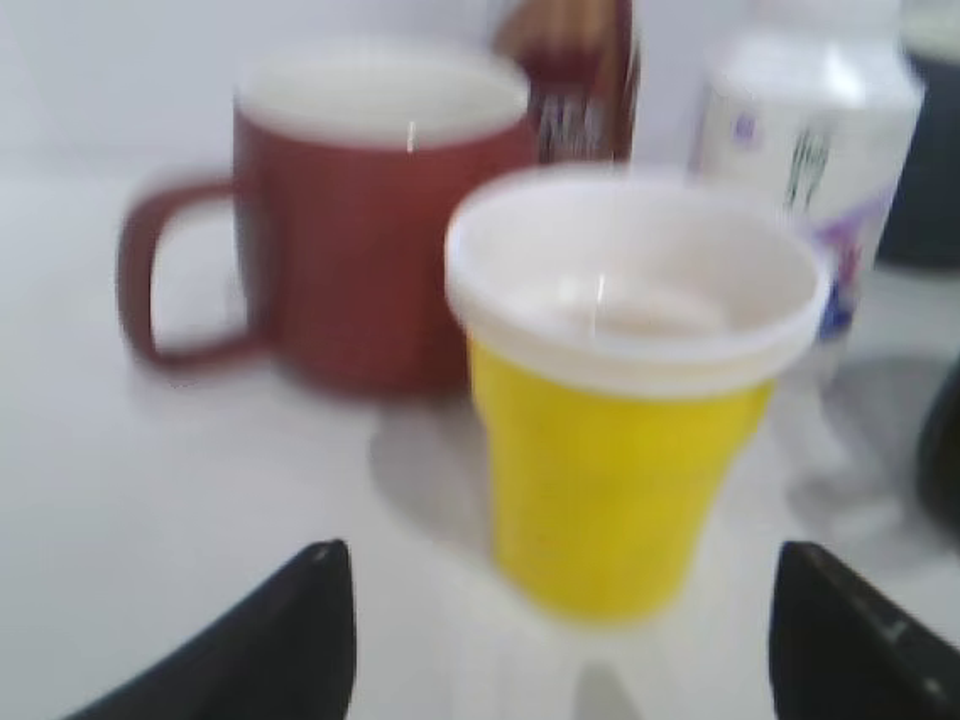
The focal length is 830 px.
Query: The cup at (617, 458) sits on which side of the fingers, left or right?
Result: right
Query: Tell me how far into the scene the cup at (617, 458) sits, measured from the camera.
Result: 14.6 centimetres
